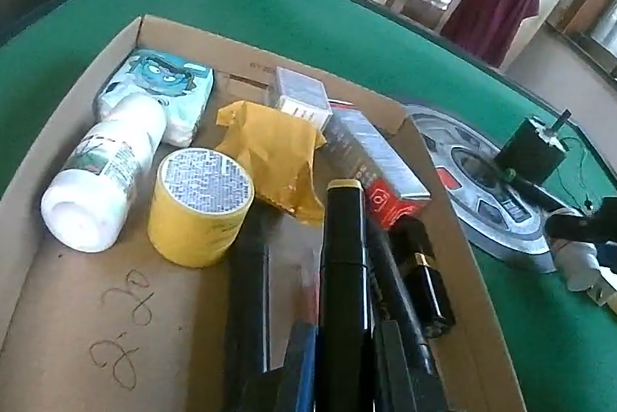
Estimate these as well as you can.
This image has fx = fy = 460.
- Taking the shallow cardboard tray at [65, 351] as the reference point, is the yellow tape roll at [202, 199] to the right or to the left in the picture?
- right
- Which horizontal direction in the frame leads the white bottle at [86, 203] to the yellow tape roll at [202, 199]?
- right
- Down or up: in the picture, where is the shallow cardboard tray at [65, 351] compared with the yellow tape roll at [202, 199]?
- down
- Would you say the yellow tape roll at [202, 199] is narrower than 7 centimeters? Yes or no?
- yes
- Which way, up or down in the image, would the shallow cardboard tray at [65, 351] have to slide to end up at the white bottle at [86, 203]?
- up
